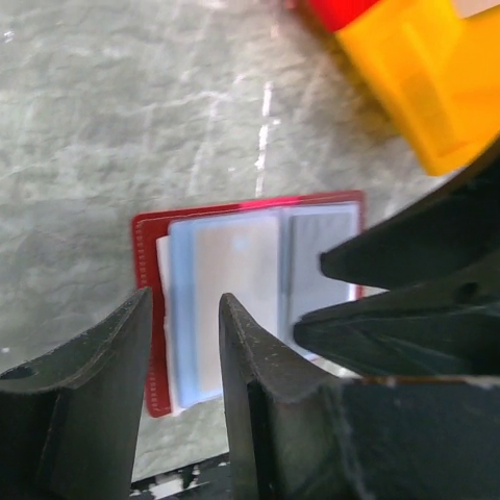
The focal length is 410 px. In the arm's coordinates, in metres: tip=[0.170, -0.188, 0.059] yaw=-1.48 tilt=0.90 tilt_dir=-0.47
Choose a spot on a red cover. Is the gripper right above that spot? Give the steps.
Red cover: pixel (150, 226)
Spot straight below the gripper: (129, 275)
Gap right in the picture ≈ 0.010 m
Gap up in the picture ≈ 0.022 m
Picture right, in the arm's axes = (cos(yaw), sin(yaw)) = (cos(-1.48), sin(-1.48)) = (0.091, -0.996)
Picture up, in the arm's axes = (-sin(yaw), cos(yaw)) = (0.996, 0.091)
Move = gap right * picture right + gap up * picture up = 0.010 * (0.091, -0.996) + 0.022 * (0.996, 0.091) = (0.023, -0.008) m
Target = tip + move = (0.170, -0.188) + (0.023, -0.008) = (0.193, -0.196) m
Length of the move = sqrt(0.023^2 + (-0.008)^2) = 0.024 m
Lined up (within 0.02 m)? 0.024 >= 0.02, so no
